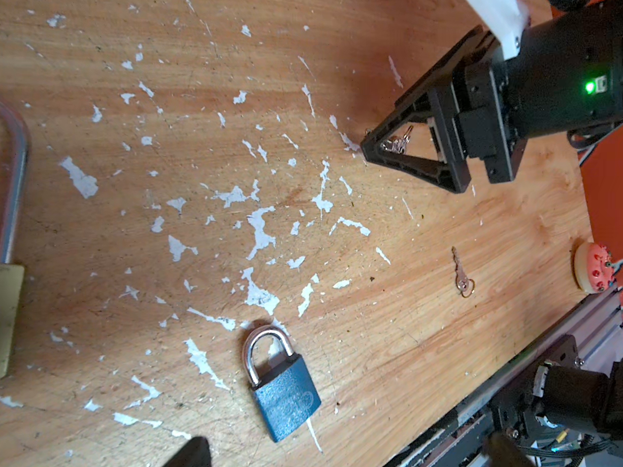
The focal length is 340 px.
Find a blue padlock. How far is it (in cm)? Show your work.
Location: (286, 393)
Endpoints: (253, 390), (306, 368)
Apparent span = √((306 − 253)² + (390 − 368)²) = 57 px
True span ≈ 3.5 cm
Distance from the camera = focal length × true span / apparent span = 340 × 3.5 / 57 = 20.9 cm
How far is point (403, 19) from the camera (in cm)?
32.2
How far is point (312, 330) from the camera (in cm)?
24.1
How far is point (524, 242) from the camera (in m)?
0.419
